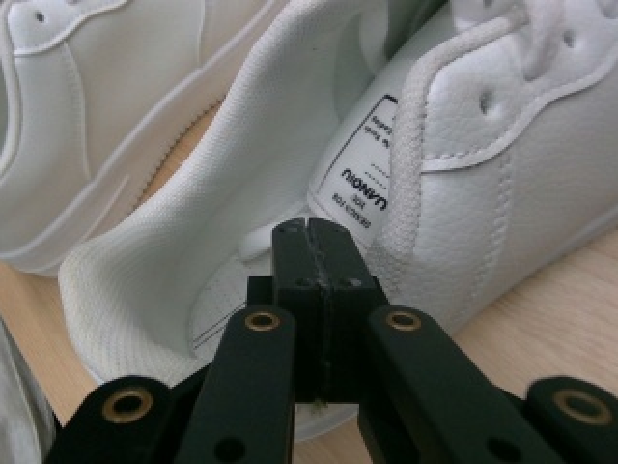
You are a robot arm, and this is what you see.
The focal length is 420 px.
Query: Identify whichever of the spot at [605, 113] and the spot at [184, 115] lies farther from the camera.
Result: The spot at [184, 115] sits farther back.
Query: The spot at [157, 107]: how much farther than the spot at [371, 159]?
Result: 7.8 centimetres.
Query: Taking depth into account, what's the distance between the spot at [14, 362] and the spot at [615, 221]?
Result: About 31.7 centimetres apart.
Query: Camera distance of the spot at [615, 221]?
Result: The depth is 15.2 centimetres.
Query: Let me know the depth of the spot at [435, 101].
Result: 9.4 centimetres or so.
